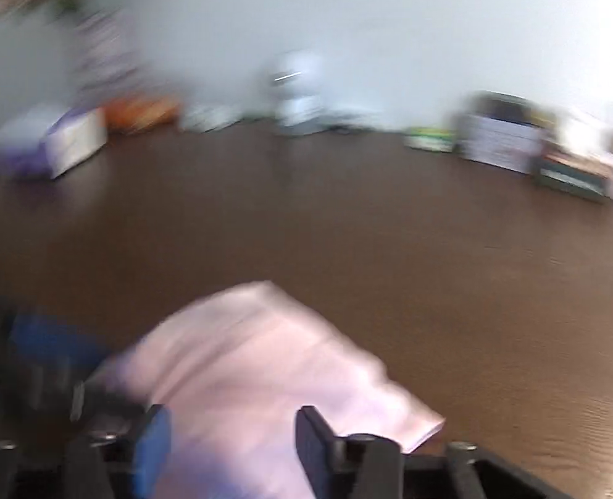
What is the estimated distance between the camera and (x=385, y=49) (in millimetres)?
713

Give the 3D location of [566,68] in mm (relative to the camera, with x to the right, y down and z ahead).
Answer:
(398, -278, 571)

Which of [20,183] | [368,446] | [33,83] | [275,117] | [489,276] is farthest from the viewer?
[33,83]

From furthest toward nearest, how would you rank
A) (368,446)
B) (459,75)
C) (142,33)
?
(142,33)
(459,75)
(368,446)

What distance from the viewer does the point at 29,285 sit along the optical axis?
0.335 m

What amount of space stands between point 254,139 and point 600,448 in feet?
2.029

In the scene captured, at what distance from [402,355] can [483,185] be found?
35.4cm

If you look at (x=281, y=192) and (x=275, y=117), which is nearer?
(x=281, y=192)

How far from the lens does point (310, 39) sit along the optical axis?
0.769 meters

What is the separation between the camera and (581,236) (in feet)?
1.433

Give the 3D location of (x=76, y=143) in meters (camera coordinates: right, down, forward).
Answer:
(-0.348, -0.174, 0.634)

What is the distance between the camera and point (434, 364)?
266mm

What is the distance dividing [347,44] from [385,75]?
86mm

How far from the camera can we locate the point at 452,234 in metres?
0.423

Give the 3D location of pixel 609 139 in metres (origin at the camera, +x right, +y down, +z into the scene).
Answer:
(0.446, -0.171, 0.547)

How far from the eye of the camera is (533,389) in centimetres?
24.6

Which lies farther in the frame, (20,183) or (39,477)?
(20,183)

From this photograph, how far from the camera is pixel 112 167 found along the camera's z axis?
598 millimetres

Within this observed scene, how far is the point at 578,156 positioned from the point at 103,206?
1.977 feet

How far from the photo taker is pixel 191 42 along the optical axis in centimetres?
89.0

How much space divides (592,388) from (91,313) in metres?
0.352

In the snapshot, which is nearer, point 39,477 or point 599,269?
point 39,477

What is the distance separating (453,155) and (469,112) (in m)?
0.101
